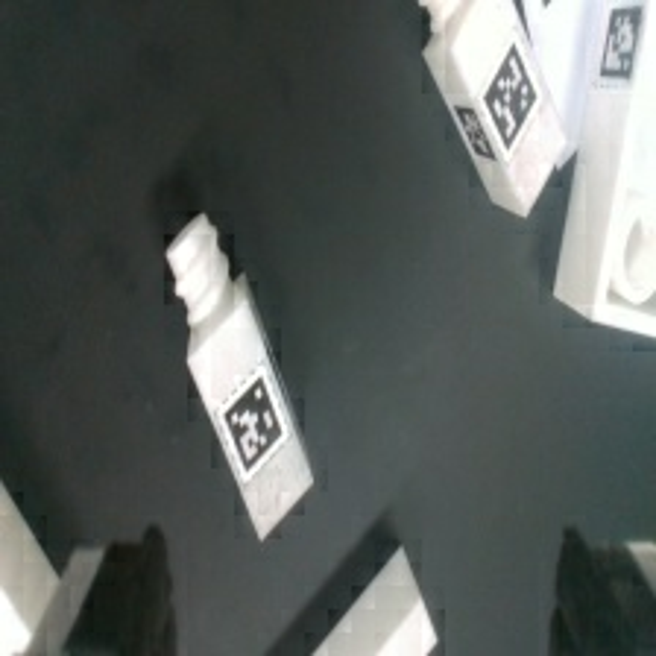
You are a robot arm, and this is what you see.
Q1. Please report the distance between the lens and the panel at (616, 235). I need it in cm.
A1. 24.3 cm.

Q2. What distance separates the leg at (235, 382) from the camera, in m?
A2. 0.206 m.

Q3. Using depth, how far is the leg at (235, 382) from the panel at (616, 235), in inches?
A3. 7.9 in.

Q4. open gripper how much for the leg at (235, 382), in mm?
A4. 33 mm.

